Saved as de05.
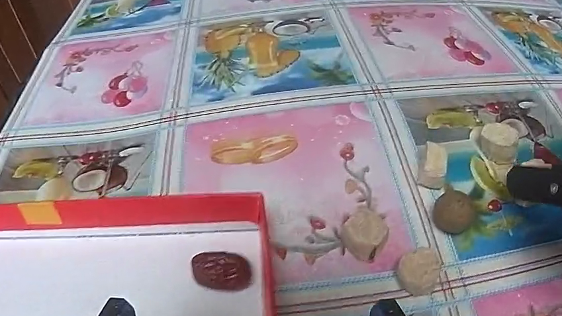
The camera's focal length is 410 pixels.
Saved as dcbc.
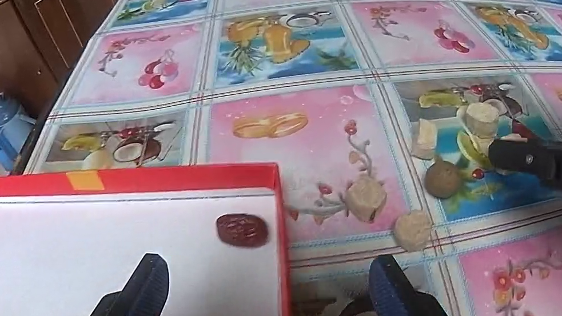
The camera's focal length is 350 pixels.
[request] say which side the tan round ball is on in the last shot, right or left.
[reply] right
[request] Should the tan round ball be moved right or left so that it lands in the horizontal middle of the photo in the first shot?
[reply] left
